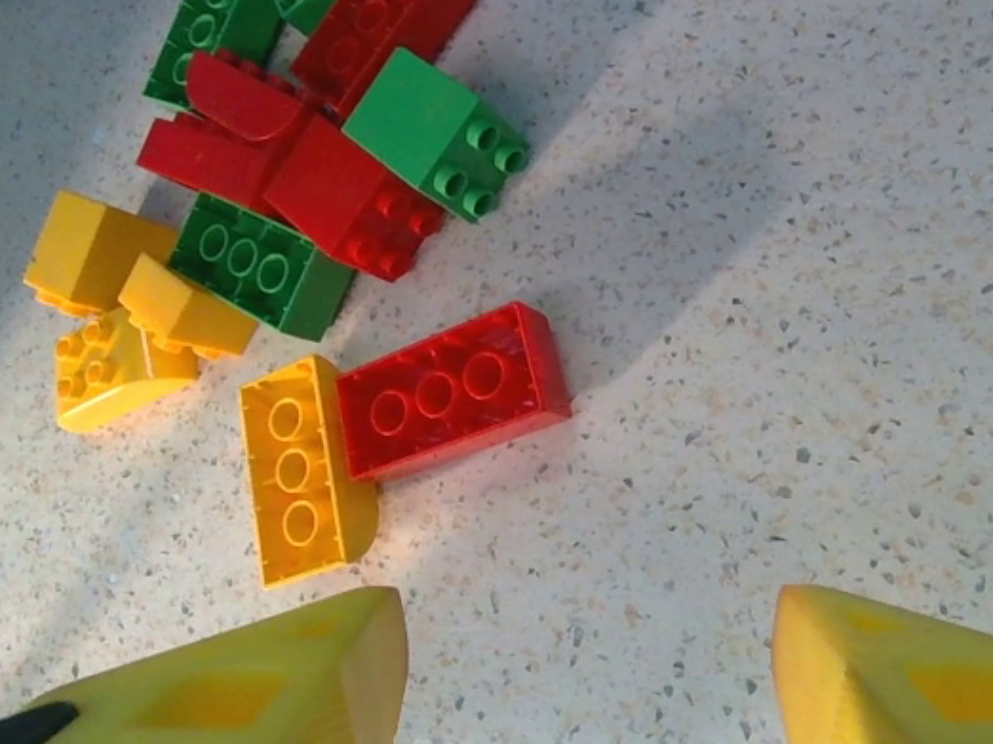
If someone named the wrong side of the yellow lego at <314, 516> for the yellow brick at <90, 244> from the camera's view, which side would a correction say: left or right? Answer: Left
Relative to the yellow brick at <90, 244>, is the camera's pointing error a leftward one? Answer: No
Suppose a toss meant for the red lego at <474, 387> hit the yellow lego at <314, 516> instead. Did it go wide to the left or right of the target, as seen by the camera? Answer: Left
